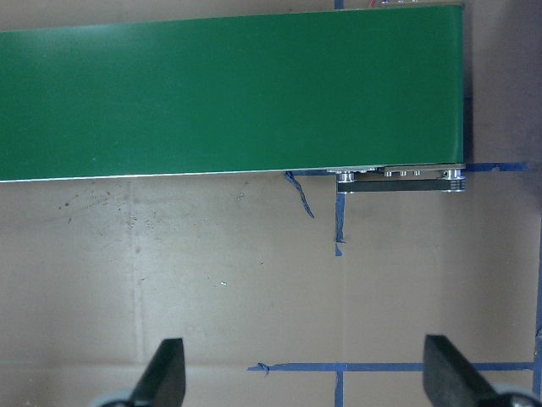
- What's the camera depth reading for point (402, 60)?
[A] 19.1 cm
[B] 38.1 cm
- [B] 38.1 cm
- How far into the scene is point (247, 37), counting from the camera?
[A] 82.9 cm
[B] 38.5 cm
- [B] 38.5 cm
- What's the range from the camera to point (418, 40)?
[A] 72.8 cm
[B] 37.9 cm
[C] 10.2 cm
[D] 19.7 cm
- [B] 37.9 cm
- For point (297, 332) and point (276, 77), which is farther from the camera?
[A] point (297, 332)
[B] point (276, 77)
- [A] point (297, 332)
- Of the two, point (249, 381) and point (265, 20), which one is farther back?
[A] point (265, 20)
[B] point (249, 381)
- [B] point (249, 381)
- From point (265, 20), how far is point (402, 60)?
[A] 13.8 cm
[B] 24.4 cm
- [A] 13.8 cm
